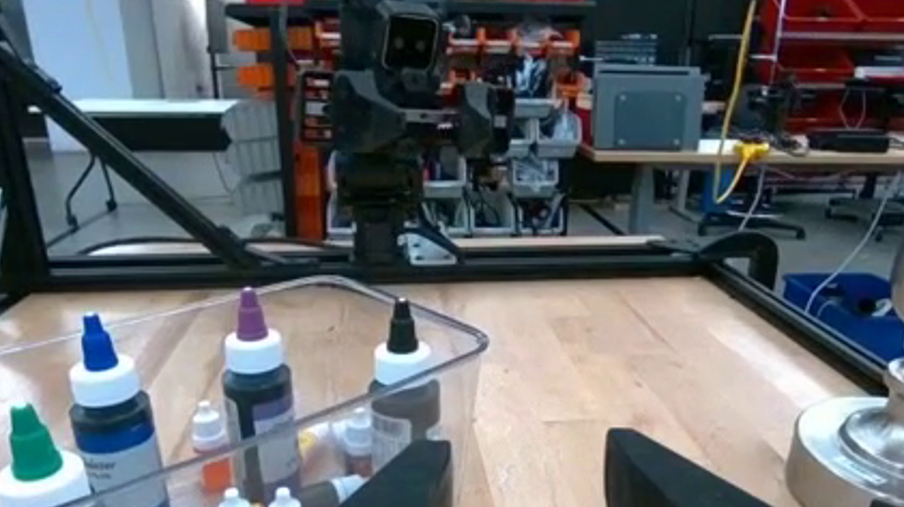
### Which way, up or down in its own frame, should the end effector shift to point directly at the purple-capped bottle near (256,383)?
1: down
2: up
1

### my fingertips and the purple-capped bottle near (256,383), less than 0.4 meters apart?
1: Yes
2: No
1

